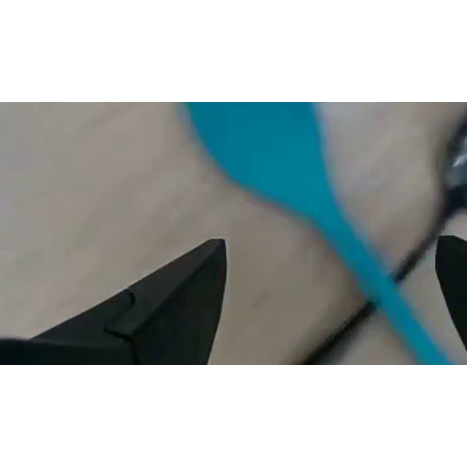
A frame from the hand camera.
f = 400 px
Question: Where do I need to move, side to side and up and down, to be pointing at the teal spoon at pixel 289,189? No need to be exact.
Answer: Left: 1 cm and up: 1 cm.

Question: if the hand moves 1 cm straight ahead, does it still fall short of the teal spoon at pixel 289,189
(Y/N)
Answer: Y.

